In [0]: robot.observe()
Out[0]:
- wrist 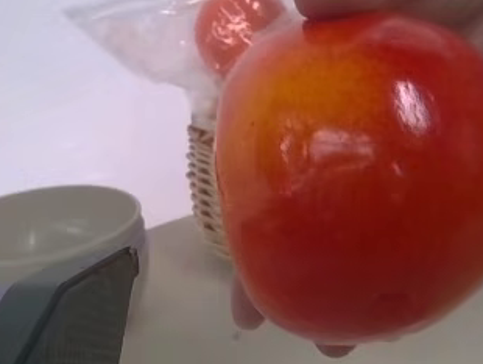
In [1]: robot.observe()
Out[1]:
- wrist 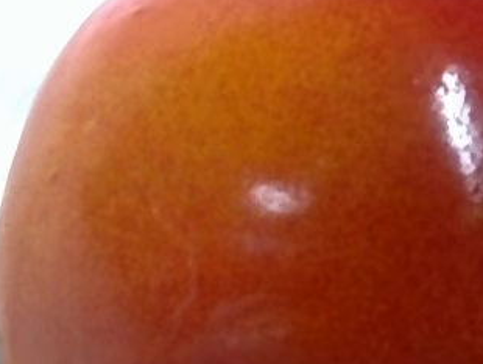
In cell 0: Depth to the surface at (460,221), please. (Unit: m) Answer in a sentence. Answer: It's about 0.103m away.
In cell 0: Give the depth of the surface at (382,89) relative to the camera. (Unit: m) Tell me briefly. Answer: Looks like 0.104m.
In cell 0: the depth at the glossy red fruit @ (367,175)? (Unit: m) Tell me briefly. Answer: Approximately 0.100m.
